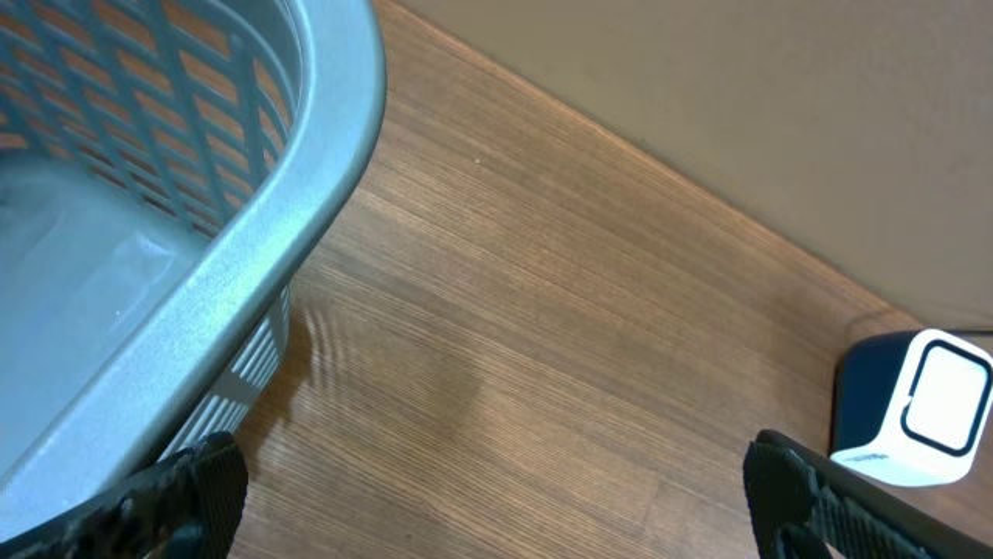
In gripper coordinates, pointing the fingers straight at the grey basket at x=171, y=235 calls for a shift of 23.0 cm left and 5.3 cm down.
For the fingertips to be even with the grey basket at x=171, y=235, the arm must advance 25.8 cm.
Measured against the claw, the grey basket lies left.
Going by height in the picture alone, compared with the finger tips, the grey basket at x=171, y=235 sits higher.
